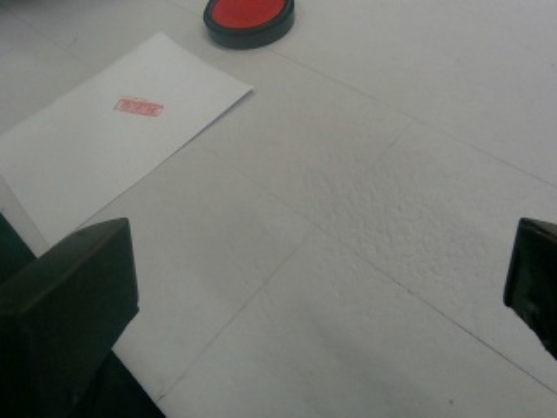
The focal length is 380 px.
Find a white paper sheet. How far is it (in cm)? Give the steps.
Pixel: (77, 154)
Edge pixels: (18, 197), (199, 61)
Span in pixels = √((199 - 18)² + (197 - 61)²) = 226 px
True span ≈ 14.7 cm
Depth = focal length · true span / span in pixels = 380 · 14.7 / 226 = 24.7 cm
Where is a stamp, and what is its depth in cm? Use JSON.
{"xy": [133, 105], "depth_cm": 25.7}
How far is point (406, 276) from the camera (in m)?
0.175
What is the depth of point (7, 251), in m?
0.235
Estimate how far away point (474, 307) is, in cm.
16.4
